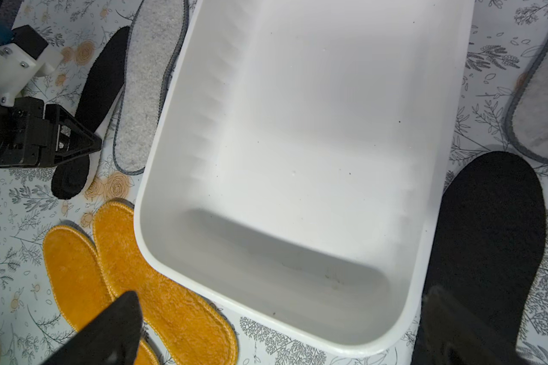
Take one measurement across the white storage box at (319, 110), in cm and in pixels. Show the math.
Real size ≈ 24.8 cm
Endpoints: (173, 81), (450, 136)
Size in pixels = √((450 - 173)² + (136 - 81)²) = 282 px
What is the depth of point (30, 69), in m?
0.32
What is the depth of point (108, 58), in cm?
42.1
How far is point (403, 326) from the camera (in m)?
0.19
